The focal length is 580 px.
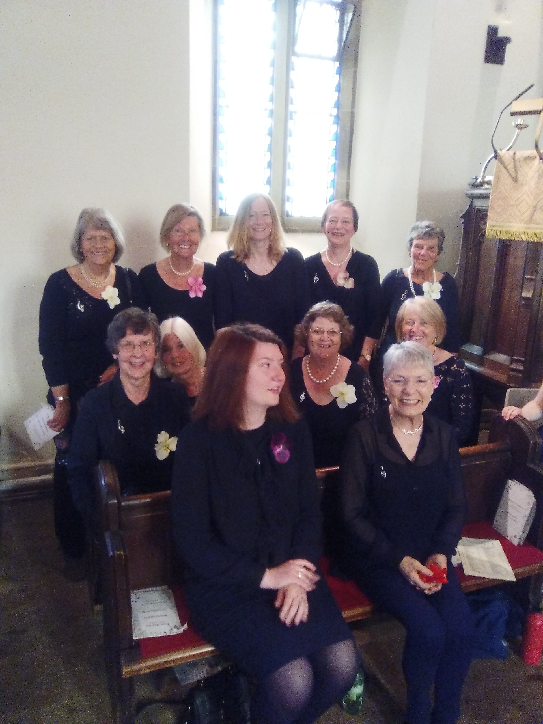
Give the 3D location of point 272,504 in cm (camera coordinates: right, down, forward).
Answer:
(0, 46, 190)

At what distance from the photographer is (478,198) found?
3766 mm

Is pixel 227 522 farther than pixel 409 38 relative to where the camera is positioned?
No

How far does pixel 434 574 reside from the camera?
6.43 ft

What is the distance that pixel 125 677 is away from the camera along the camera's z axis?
5.95 ft

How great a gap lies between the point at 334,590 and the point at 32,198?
2.57 meters

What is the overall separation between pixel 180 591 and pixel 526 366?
241 cm

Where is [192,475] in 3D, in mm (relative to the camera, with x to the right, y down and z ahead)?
(-247, 355, 1821)

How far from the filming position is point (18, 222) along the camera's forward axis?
10.6 feet

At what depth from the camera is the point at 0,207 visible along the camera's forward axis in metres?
3.19

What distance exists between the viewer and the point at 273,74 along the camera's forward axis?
4.25m

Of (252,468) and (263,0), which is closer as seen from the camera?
(252,468)

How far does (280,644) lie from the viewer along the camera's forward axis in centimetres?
172

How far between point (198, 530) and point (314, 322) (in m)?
1.07

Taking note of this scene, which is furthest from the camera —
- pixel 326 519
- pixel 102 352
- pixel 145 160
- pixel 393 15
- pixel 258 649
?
pixel 393 15

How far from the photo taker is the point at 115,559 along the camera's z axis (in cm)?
173

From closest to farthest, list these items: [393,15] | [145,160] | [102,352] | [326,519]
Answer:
[326,519] < [102,352] < [145,160] < [393,15]

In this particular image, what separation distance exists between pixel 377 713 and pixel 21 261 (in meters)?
2.82

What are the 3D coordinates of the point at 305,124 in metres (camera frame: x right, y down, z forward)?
(0.25, -1.80, 4.40)

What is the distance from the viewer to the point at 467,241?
388cm

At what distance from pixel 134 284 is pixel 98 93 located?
45.2 inches

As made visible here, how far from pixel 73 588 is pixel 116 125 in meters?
2.44

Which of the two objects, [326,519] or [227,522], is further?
[326,519]
